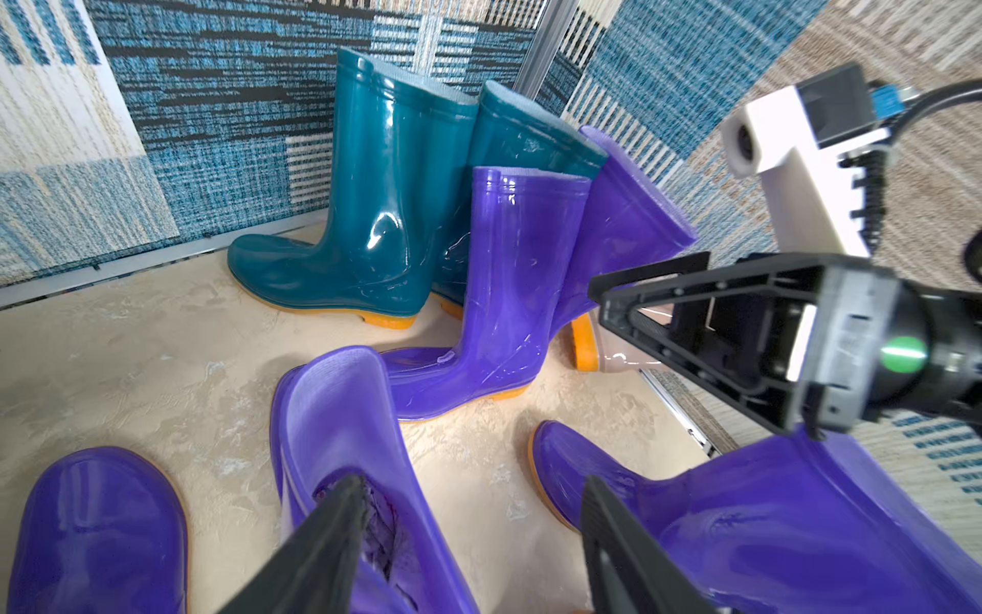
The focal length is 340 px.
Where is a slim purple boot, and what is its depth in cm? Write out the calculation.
Location: (527, 214)
Opposite edges: (434, 417), (554, 173)
Size in the image = √((554 − 434)² + (417 − 173)²) = 272 px
True size ≈ 28.1 cm
Distance = focal length × true size / size in the image = 340 × 28.1 / 272 = 35.1 cm
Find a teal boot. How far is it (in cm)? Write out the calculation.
Location: (404, 120)
Opposite edges: (314, 309), (403, 70)
Size in the image = √((403 − 314)² + (309 − 70)²) = 255 px
True size ≈ 27.3 cm
Distance = focal length × true size / size in the image = 340 × 27.3 / 255 = 36.4 cm
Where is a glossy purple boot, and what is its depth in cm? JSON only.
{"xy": [789, 527], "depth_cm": 25.0}
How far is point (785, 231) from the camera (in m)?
0.18
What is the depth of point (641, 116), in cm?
52.9
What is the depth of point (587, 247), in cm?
39.3
